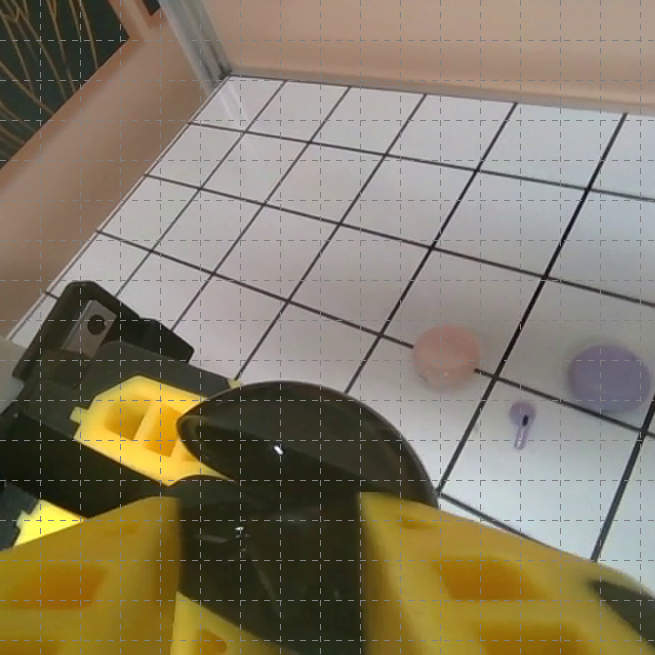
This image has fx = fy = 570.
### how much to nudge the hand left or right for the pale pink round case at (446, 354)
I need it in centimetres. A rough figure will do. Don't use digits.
Right fourteen centimetres.

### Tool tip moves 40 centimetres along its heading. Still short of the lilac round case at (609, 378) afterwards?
No.

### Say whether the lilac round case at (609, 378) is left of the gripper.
No.

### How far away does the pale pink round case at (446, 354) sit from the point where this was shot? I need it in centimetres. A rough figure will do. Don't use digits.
Forty-four centimetres.

